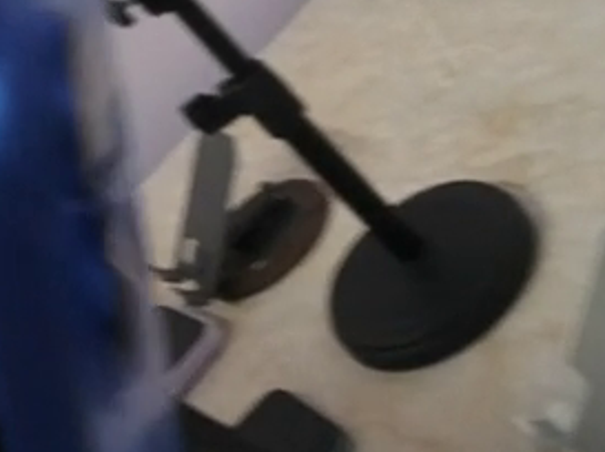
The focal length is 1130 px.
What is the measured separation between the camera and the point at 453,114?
2.169 feet

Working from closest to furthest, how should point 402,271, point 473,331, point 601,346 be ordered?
point 601,346, point 473,331, point 402,271

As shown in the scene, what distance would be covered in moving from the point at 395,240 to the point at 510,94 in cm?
14.7

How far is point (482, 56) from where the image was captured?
687 millimetres

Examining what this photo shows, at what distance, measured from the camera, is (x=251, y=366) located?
23.84 inches

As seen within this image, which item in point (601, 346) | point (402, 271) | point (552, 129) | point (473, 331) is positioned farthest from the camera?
point (552, 129)

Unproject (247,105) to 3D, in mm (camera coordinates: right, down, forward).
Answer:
(-24, -53, 493)

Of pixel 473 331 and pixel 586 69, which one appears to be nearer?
pixel 473 331

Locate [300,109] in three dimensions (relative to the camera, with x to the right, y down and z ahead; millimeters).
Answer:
(-1, -51, 500)

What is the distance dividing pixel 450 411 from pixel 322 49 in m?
0.394

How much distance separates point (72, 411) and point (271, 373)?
1.641ft

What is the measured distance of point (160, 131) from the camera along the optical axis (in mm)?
898

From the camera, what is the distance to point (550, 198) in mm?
558

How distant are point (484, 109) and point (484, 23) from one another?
0.091 m

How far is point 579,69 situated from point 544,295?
0.163 meters

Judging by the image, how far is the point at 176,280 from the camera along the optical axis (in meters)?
0.680

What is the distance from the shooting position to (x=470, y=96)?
66.6cm

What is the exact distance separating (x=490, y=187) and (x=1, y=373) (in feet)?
1.623

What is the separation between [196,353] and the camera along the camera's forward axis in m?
0.624

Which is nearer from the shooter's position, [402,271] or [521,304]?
[521,304]

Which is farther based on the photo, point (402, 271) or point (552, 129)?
point (552, 129)

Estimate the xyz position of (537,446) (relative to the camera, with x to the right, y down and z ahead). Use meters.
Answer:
(0.096, 0.089, 0.455)

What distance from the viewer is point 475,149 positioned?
625 millimetres
